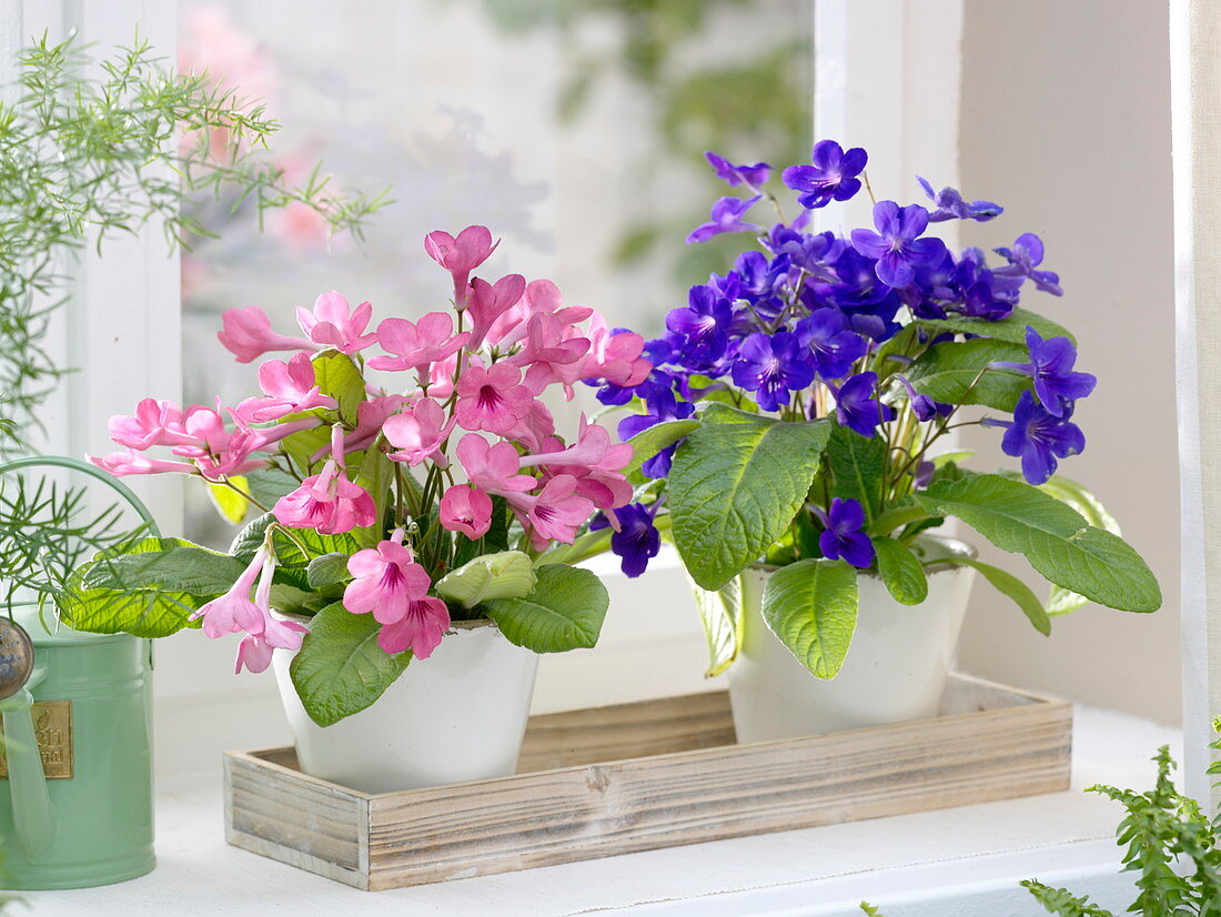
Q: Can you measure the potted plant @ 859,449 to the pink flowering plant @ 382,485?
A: 0.274 meters.
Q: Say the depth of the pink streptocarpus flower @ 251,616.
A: 1.043 meters.
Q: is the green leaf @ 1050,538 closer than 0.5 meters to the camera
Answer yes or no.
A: No.
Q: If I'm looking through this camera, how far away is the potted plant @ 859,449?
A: 1.221 meters.
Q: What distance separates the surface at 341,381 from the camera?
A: 1.106 meters.
